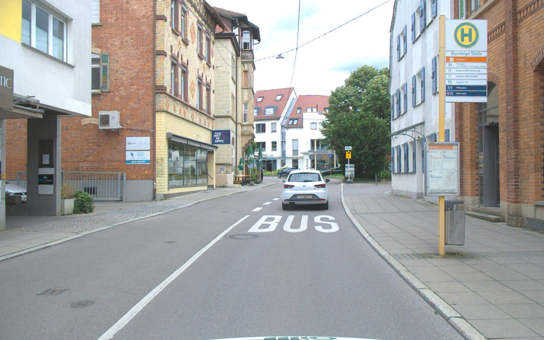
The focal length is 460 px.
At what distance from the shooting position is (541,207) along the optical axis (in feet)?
33.4

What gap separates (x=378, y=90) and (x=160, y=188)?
36.9 metres

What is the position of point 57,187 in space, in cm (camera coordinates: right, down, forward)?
(-705, 61, 1474)

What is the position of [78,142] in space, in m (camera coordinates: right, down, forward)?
(-9.65, -1.13, 22.34)

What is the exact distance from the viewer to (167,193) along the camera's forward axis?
22.1m

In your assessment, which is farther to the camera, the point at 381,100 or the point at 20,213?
the point at 381,100

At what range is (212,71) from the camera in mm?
31407

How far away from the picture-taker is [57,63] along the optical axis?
13109 millimetres

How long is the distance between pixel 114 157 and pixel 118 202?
214 centimetres

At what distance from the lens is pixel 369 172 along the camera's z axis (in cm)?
4434

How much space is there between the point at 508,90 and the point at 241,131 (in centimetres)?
3276

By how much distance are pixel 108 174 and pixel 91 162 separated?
109 cm

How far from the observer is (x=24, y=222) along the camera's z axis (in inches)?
514

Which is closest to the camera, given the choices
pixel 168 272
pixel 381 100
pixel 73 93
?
pixel 168 272

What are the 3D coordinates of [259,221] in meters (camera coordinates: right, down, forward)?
(-0.51, 1.52, 13.60)

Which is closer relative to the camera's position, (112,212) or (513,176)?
(513,176)

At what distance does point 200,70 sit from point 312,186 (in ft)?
49.6

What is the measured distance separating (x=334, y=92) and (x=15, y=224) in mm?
49240

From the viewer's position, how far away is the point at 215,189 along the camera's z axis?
3190cm

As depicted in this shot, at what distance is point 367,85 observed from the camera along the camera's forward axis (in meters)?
54.8

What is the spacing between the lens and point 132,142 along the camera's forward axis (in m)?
22.1

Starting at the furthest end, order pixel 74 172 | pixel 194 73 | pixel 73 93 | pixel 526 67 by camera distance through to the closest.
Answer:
pixel 194 73
pixel 74 172
pixel 73 93
pixel 526 67

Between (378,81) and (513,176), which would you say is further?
(378,81)
